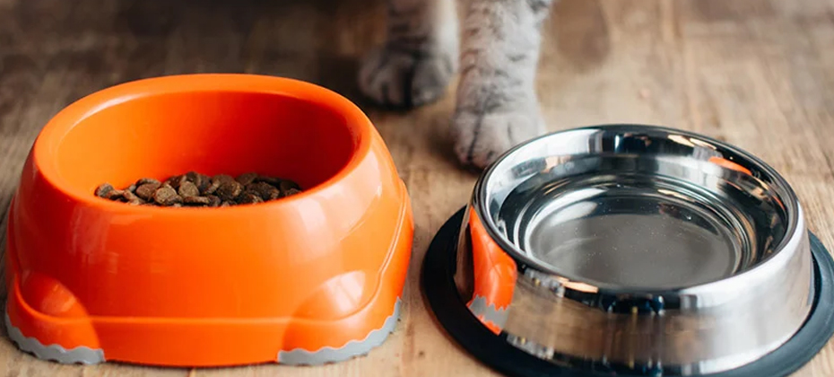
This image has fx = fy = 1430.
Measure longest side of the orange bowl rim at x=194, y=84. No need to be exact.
5 inches
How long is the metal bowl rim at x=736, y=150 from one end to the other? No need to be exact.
5 inches
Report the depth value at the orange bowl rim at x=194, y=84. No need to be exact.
23 inches
